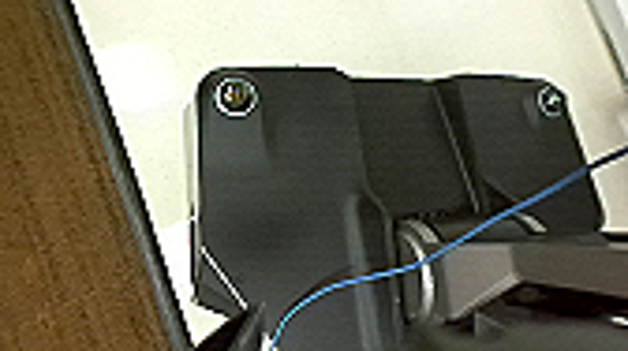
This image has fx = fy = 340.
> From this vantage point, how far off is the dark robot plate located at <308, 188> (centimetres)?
44.7
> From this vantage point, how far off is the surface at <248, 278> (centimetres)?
40.1
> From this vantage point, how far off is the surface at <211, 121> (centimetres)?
44.2
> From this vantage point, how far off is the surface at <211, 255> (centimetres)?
40.2
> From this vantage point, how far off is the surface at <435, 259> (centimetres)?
35.6
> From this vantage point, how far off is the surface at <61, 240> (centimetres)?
63.1
